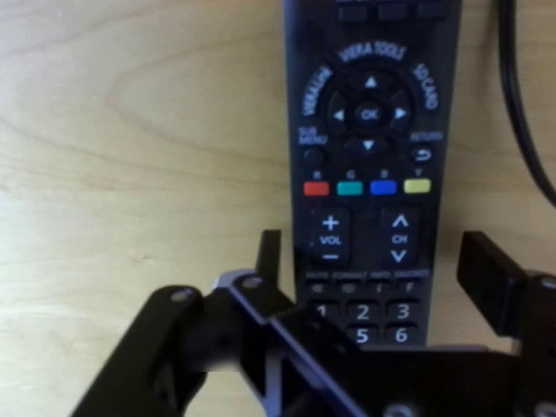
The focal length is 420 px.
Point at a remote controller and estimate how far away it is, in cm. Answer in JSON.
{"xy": [371, 48], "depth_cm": 11.7}
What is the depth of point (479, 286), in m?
0.15
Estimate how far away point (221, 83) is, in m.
0.15
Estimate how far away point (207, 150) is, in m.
0.16
